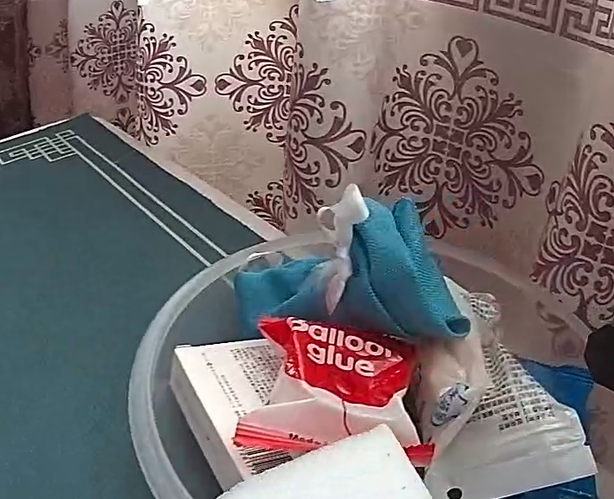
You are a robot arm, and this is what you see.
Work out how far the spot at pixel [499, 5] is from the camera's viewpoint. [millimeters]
294mm.

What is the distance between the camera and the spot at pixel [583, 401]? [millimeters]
It's roughly 227mm from the lens.

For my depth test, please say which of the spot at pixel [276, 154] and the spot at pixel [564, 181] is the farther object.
The farther one is the spot at pixel [276, 154].

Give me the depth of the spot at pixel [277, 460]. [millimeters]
It's roughly 169mm from the lens.

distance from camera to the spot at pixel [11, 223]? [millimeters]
I'd estimate 357mm.

